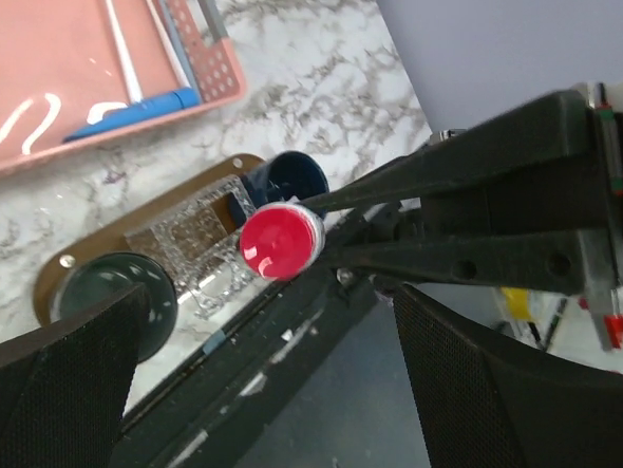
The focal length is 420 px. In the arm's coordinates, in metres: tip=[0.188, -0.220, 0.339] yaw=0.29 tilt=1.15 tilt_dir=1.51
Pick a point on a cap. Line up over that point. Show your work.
Cap: pixel (279, 242)
Going straight down, the gripper lands at: (78, 300)
Error right in the image ≈ 0.002 m
Error up in the image ≈ 0.018 m
Image right, in the arm's axes = (cos(yaw), sin(yaw)) = (cos(0.29), sin(0.29)) = (0.958, 0.286)
Image up, in the arm's axes = (-sin(yaw), cos(yaw)) = (-0.286, 0.958)
Move = error right × image right + error up × image up = 0.002 × (0.958, 0.286) + 0.018 × (-0.286, 0.958) = (-0.003, 0.018) m
New position = tip + move = (0.188, -0.220) + (-0.003, 0.018) = (0.185, -0.202) m
Length of the move = √((-0.003)² + 0.018²) = 0.018 m
Already lined up (within 0.02 m)? 0.018 < 0.02, so yes
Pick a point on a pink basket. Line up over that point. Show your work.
Pink basket: pixel (218, 71)
Going straight down, the gripper lands at: (78, 300)
Error right in the image ≈ 0.111 m
Error up in the image ≈ 0.252 m
Image right, in the arm's axes = (cos(yaw), sin(yaw)) = (cos(0.29), sin(0.29)) = (0.958, 0.286)
Image up, in the arm's axes = (-sin(yaw), cos(yaw)) = (-0.286, 0.958)
Move = error right × image right + error up × image up = 0.111 × (0.958, 0.286) + 0.252 × (-0.286, 0.958) = (0.034, 0.273) m
New position = tip + move = (0.188, -0.220) + (0.034, 0.273) = (0.222, 0.053) m
Length of the move = √(0.034² + 0.273²) = 0.275 m
Already lined up (within 0.02 m)? 0.275 ≥ 0.02, so no
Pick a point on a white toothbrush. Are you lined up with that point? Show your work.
White toothbrush: pixel (120, 47)
Going straight down, the gripper lands at: (78, 300)
Error right in the image ≈ 0.018 m
Error up in the image ≈ 0.267 m
Image right, in the arm's axes = (cos(yaw), sin(yaw)) = (cos(0.29), sin(0.29)) = (0.958, 0.286)
Image up, in the arm's axes = (-sin(yaw), cos(yaw)) = (-0.286, 0.958)
Move = error right × image right + error up × image up = 0.018 × (0.958, 0.286) + 0.267 × (-0.286, 0.958) = (-0.059, 0.261) m
New position = tip + move = (0.188, -0.220) + (-0.059, 0.261) = (0.129, 0.041) m
Length of the move = √((-0.059)² + 0.261²) = 0.268 m
Lined up (within 0.02 m)? 0.268 ≥ 0.02, so no
